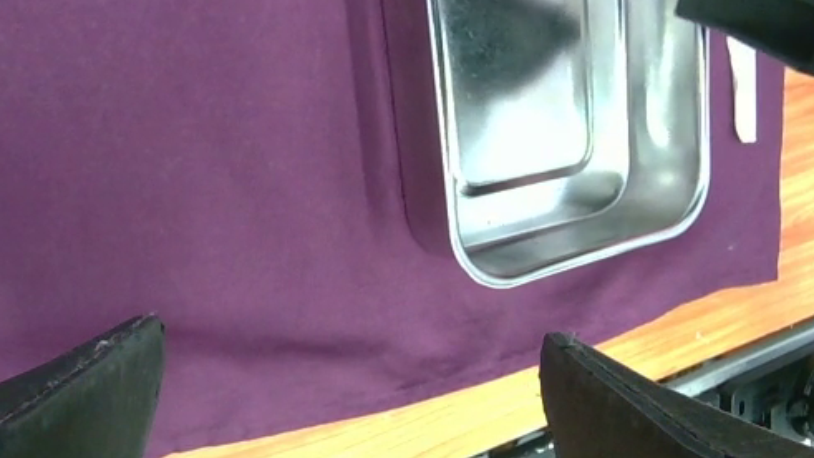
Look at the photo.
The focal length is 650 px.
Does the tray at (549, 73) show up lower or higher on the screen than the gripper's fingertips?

higher

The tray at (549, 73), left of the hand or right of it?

right

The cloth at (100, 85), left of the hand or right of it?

left

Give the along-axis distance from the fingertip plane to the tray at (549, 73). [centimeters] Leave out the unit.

19.7

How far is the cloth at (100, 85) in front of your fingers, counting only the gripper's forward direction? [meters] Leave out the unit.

0.110

